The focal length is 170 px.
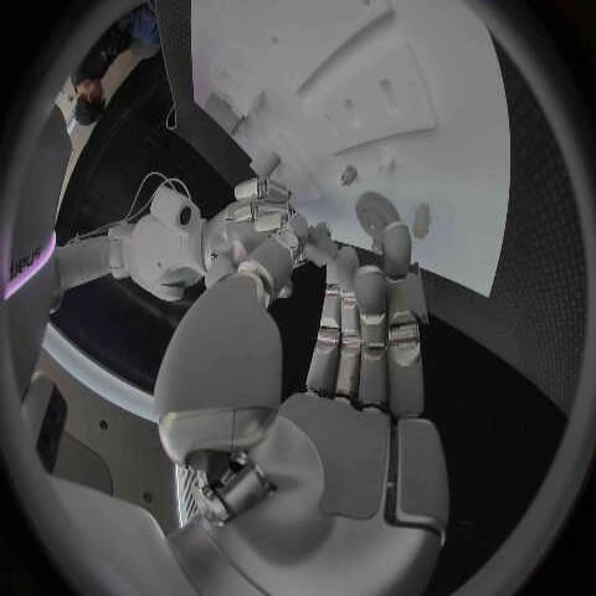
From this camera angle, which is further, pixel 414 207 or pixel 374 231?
pixel 374 231

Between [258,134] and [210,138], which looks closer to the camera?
[258,134]

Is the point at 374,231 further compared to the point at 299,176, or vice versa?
the point at 299,176

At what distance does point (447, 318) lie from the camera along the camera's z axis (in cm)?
24.9

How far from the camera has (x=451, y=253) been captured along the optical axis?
14.3cm

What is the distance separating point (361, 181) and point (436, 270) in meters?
0.138

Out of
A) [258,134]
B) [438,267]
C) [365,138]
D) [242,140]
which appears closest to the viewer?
[365,138]

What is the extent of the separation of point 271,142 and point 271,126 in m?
0.031

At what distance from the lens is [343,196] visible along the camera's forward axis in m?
0.222

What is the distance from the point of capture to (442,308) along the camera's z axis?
245mm

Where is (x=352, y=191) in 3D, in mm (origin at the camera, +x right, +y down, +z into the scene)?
(67, -113, 200)

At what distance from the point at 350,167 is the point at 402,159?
0.212 feet

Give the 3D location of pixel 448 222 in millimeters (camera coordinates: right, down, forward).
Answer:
(143, -59, 120)

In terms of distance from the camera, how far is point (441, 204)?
113 mm

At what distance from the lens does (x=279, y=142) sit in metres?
0.199

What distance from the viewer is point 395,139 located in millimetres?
102

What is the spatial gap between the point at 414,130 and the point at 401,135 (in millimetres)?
14

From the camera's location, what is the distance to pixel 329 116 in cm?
11.8

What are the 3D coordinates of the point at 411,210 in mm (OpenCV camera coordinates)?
(119, -76, 149)

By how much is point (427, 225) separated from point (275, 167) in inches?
8.41

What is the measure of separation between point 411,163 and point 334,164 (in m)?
0.096

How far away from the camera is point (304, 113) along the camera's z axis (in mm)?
134

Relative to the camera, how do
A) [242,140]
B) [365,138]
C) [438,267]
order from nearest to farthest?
[365,138] → [438,267] → [242,140]
